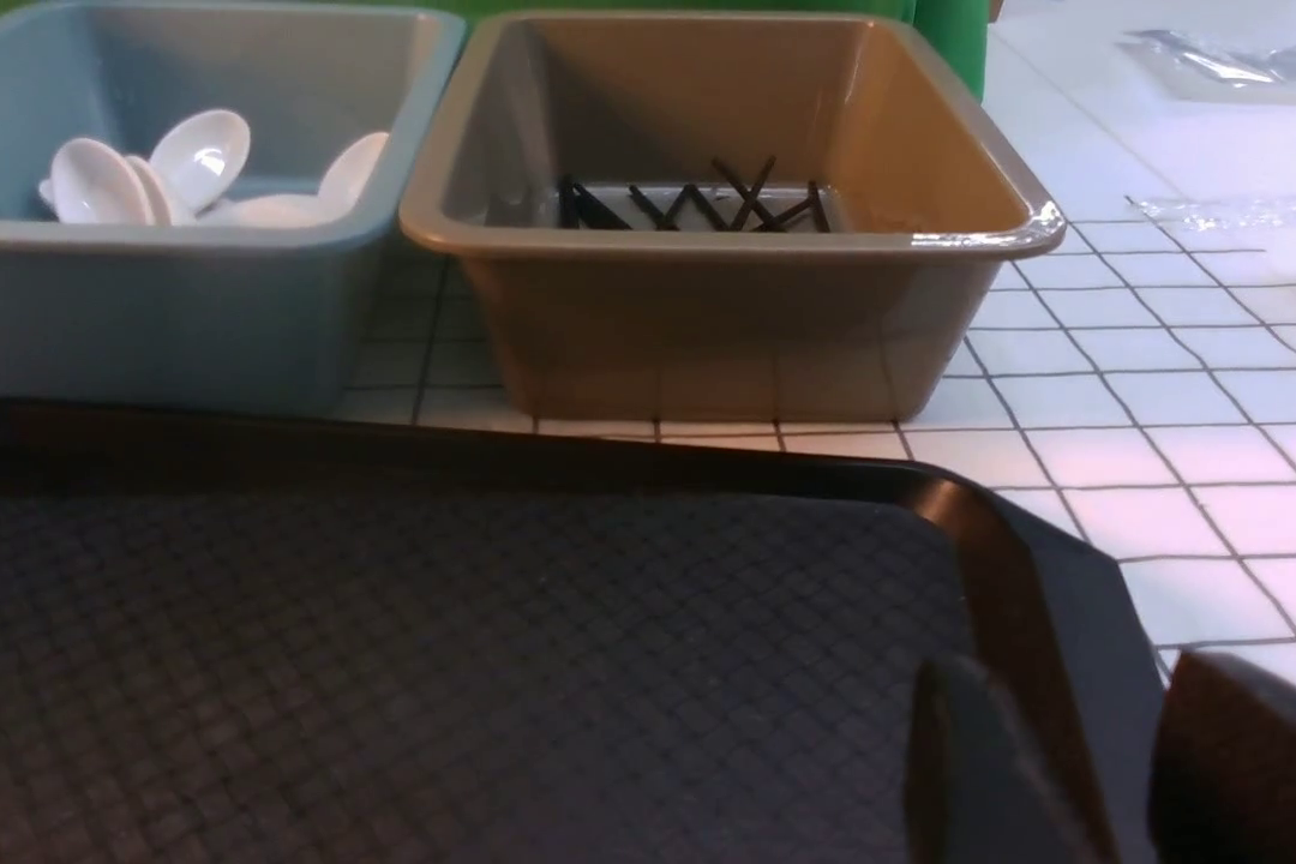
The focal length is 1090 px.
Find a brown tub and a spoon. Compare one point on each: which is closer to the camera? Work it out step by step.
Brown tub: at (681, 325), depth ≈ 38.9 cm
Spoon: at (100, 193), depth ≈ 48.3 cm
Comparison: 38.9 < 48.3
Closer: brown tub
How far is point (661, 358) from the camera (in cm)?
40.4
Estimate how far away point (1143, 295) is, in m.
0.54
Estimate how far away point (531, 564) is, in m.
0.35
